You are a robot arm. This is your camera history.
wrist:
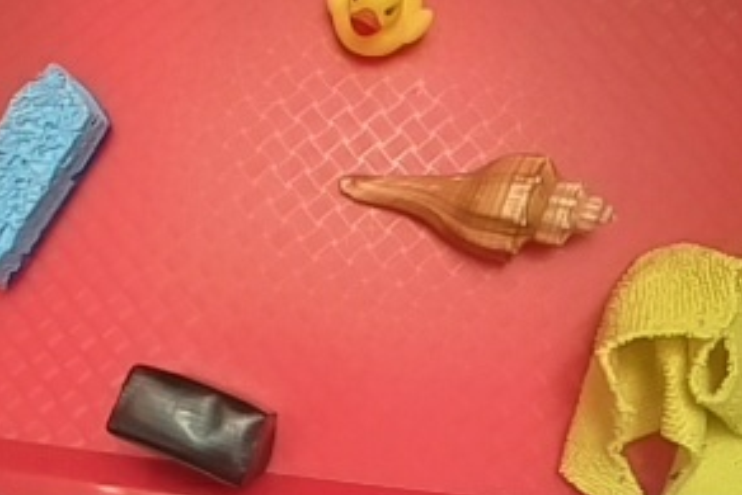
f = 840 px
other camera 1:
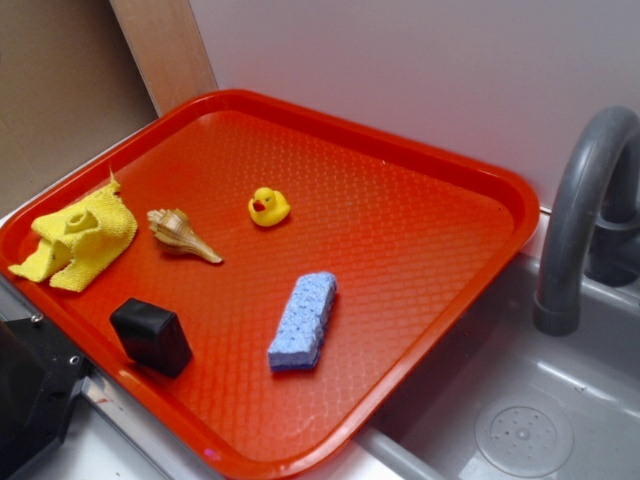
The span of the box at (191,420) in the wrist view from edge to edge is 2 cm.
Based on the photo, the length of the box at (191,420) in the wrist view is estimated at 5 cm.
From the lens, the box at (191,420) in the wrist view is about 24 cm away.
